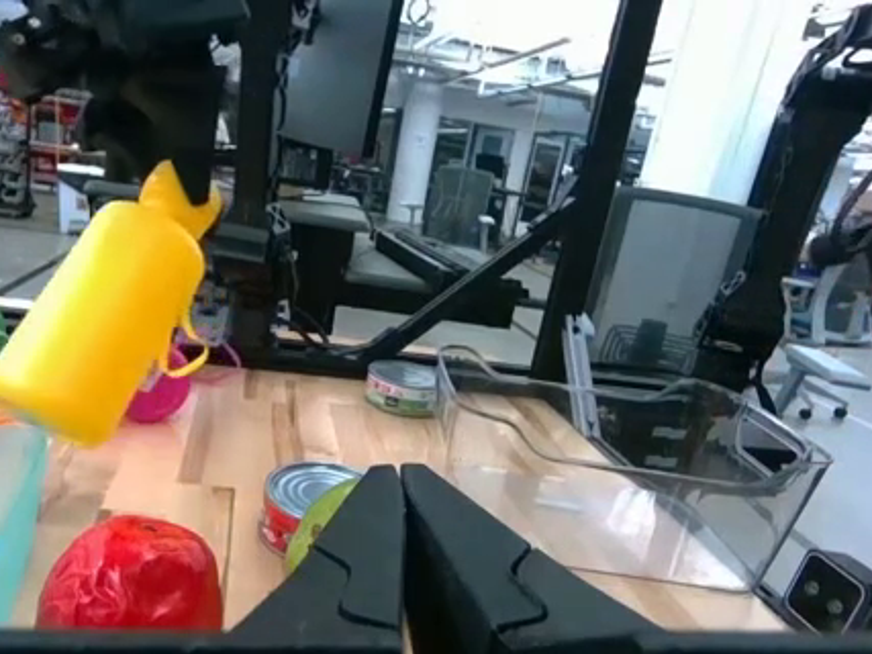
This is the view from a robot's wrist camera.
how far is the apple at [133, 575] off the gripper line vertically in the hand cam
Give it in cm. Just the number. Positive means down.
+11.8
Work out how far the gripper fingertips are from the yellow bottle. Give it in cm. Just the number.
28.7
If the hand keeps moving straight where it points, how far until the fingertips are level with the can at [301, 481] (cm)? Just the number.
30.0
Along the approach axis only, how far from the fingertips to the apple at [133, 575] (cm)? Just the number.
13.5
